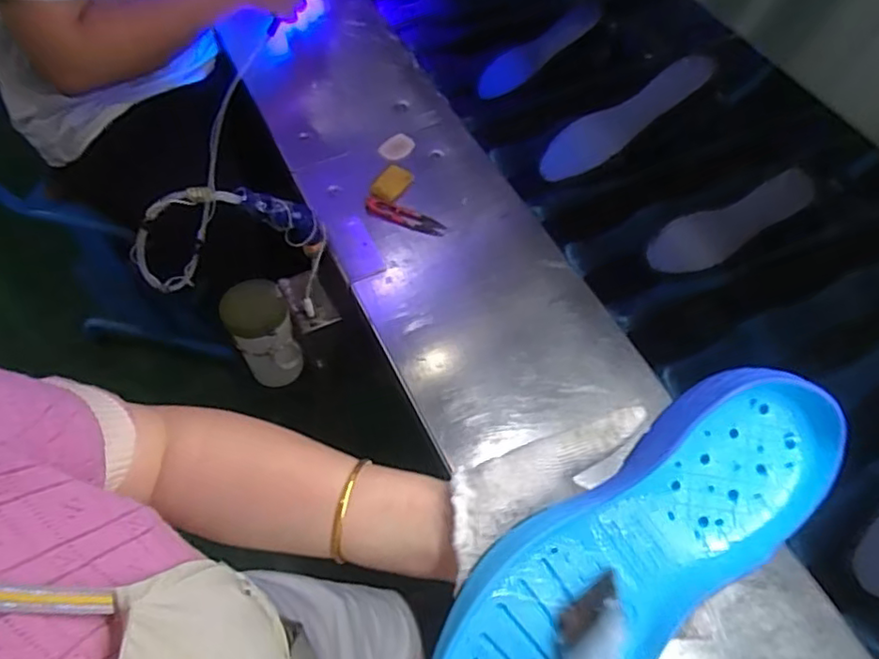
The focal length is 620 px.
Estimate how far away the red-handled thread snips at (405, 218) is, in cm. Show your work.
Endpoints: (365, 203), (444, 231)
Real size ≈ 10.1 cm
Size in pixels = √((444 - 365)² + (231 - 203)²) = 84 px
Distance = focal length · real size / size in pixels = 620 · 10.1 / 84 = 74.5 cm
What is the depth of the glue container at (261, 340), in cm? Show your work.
Endpoints: (237, 284), (293, 382)
Real size ≈ 14.0 cm
Size in pixels = √((293 - 237)² + (382 - 284)²) = 113 px
Distance = focal length · real size / size in pixels = 620 · 14.0 / 113 = 76.8 cm
